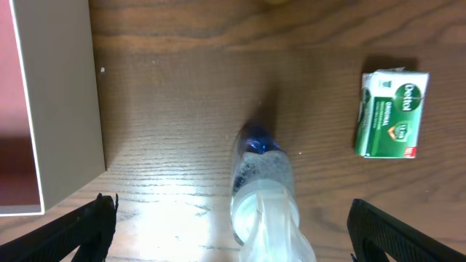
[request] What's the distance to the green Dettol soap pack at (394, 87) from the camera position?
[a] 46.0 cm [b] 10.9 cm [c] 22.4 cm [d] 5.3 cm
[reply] [c] 22.4 cm
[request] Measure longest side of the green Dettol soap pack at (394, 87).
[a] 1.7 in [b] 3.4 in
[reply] [b] 3.4 in
